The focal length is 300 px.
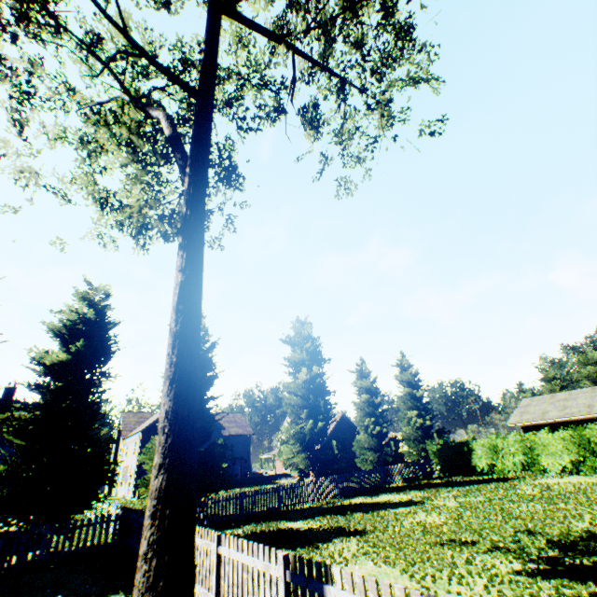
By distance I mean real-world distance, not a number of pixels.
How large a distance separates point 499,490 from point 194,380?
64.6 ft

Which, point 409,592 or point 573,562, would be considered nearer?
point 409,592

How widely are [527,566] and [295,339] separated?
65.9 feet

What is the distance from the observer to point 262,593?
4746mm

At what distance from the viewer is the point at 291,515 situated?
15.8 meters

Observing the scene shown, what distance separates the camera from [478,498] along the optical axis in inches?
602

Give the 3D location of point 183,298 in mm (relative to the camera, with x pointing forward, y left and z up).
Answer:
(5680, 2192, 9)

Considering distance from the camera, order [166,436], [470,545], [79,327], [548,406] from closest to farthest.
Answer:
[166,436] < [470,545] < [79,327] < [548,406]

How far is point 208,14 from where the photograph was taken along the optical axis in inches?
297

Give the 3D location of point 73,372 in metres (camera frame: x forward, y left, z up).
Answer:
(14.20, 10.71, -3.53)

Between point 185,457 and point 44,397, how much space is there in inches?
497

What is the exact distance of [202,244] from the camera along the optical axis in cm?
645

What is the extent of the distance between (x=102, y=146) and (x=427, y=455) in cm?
3545

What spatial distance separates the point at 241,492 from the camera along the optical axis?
1575 centimetres

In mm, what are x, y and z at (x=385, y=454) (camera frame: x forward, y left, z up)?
(25891, -7565, -13552)

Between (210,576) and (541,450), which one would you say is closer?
(210,576)

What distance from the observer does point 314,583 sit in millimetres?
3904

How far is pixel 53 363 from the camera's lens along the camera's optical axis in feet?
44.5

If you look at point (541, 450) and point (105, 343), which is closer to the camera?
point (105, 343)

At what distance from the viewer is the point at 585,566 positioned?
6648 millimetres

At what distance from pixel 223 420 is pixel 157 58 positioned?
55226 millimetres

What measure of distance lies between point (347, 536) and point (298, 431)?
37.8ft

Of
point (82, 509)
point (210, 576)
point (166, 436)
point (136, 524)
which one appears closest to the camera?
point (166, 436)
